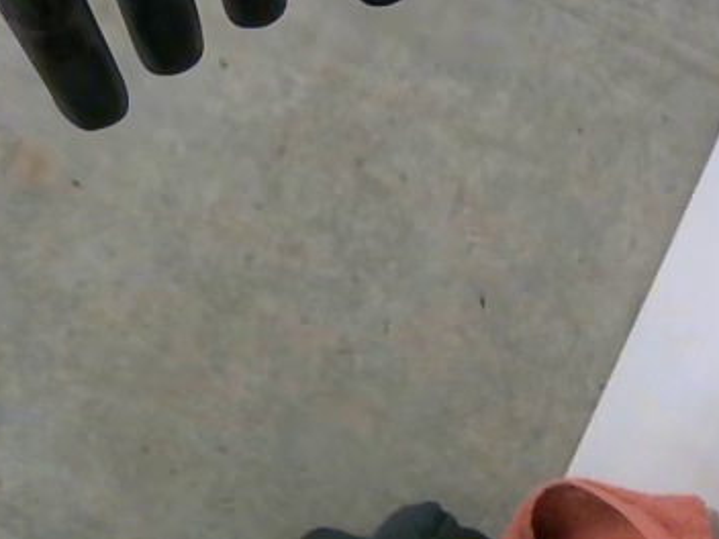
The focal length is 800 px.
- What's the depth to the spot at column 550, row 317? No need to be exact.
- Estimated at 21 inches.
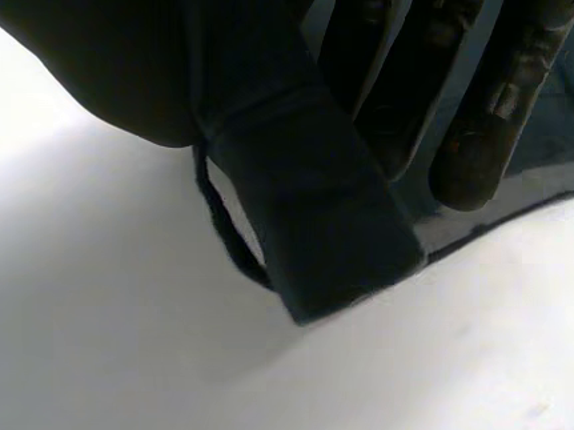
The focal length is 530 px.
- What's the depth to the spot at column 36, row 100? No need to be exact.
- Estimated at 7 inches.
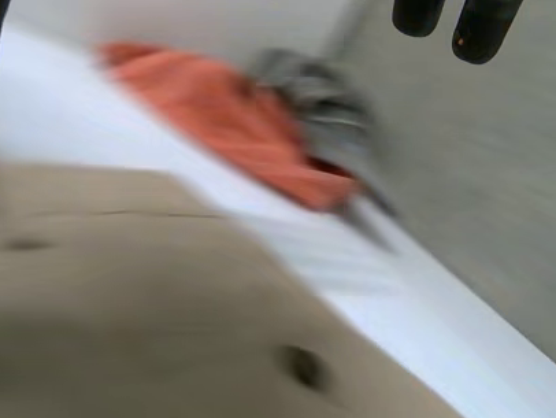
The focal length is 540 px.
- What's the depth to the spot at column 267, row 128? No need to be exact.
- Estimated at 25 inches.
